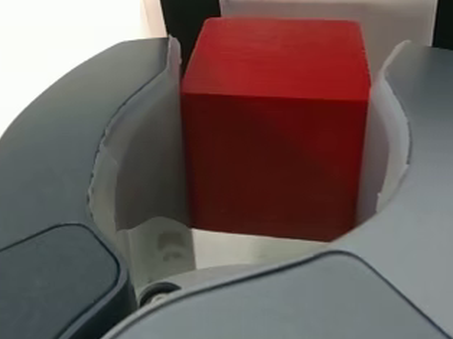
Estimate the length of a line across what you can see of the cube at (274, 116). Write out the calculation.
Physical span ≈ 5.3 cm
Endpoints: (268, 236), (279, 19)
Span in pixels = √((279 - 268)² + (236 - 19)²) = 217 px
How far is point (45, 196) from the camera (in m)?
0.081
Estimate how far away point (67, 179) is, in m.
0.084
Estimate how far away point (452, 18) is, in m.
0.160
